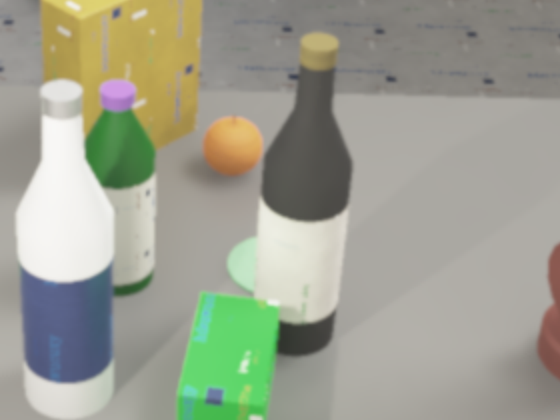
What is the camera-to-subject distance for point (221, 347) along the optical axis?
1.129 meters

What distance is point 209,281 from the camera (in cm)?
132.1

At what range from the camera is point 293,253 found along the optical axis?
46.24 inches

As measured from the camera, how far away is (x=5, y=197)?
1.408 m

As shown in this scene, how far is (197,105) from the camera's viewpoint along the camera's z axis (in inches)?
59.62

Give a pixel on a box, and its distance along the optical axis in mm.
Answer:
(131,41), 1382 mm

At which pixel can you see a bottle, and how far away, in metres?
(305, 209), 1.146 metres

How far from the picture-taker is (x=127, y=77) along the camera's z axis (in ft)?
4.600

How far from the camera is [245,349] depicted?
1.130 metres
